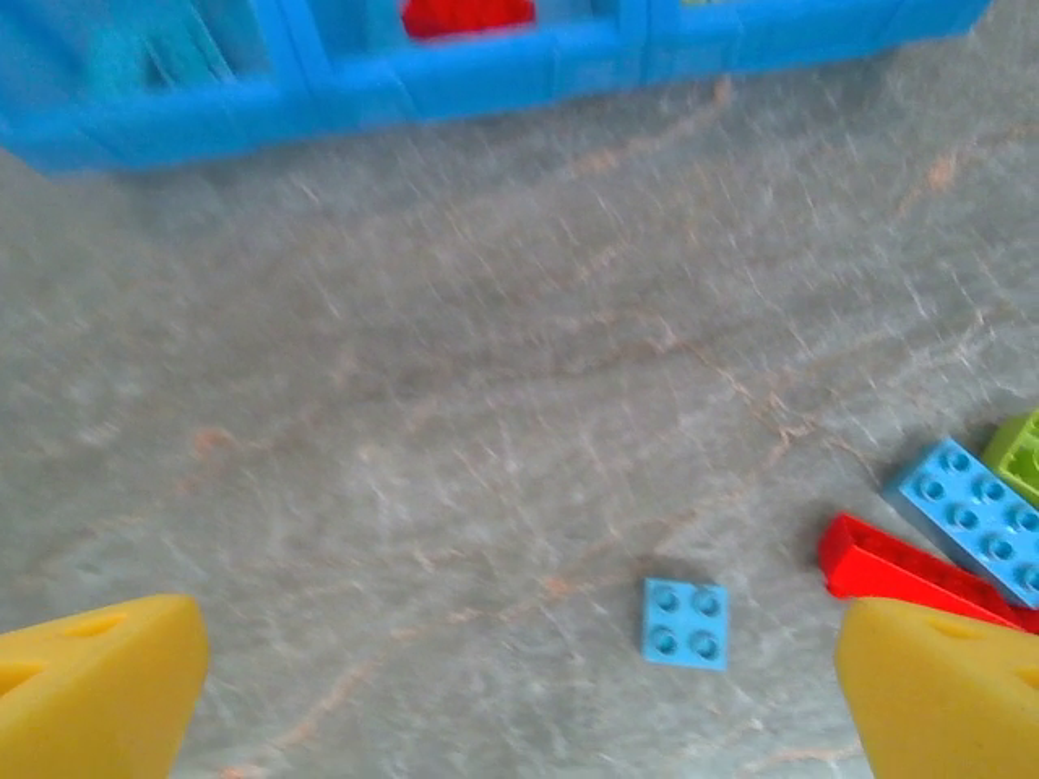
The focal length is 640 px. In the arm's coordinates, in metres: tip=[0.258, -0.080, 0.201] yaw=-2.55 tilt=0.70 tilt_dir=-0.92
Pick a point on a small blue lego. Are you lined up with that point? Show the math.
Small blue lego: at (684, 624)
Spot straight below the gripper: (545, 578)
Error right in the picture ~ 0.055 m
Error up in the picture ~ -0.018 m
Picture right, in the arm's axes = (cos(yaw), sin(yaw)) = (cos(-2.55), sin(-2.55)) = (-0.830, -0.558)
Picture up, in the arm's axes = (-sin(yaw), cos(yaw)) = (0.558, -0.830)
Move = error right * picture right + error up * picture up = 0.055 * (-0.830, -0.558) + (-0.018) * (0.558, -0.830) = (-0.056, -0.016) m
Target = tip + move = (0.258, -0.080) + (-0.056, -0.016) = (0.202, -0.096) m
Length of the move = sqrt((-0.056)**2 + (-0.016)**2) = 0.058 m
Lined up (within 0.02 m)? 0.058 >= 0.02, so no
